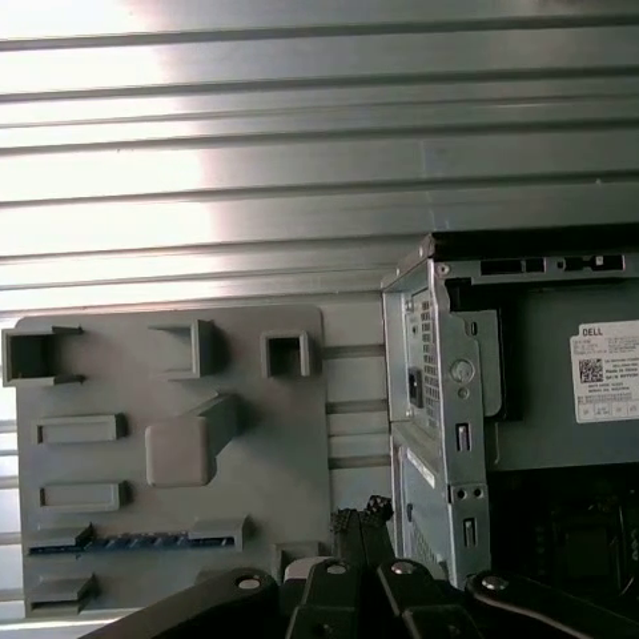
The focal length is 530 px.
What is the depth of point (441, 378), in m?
0.212
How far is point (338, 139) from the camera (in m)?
0.388
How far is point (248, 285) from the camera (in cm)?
38.3
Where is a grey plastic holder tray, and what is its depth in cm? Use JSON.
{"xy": [172, 426], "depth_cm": 23.6}
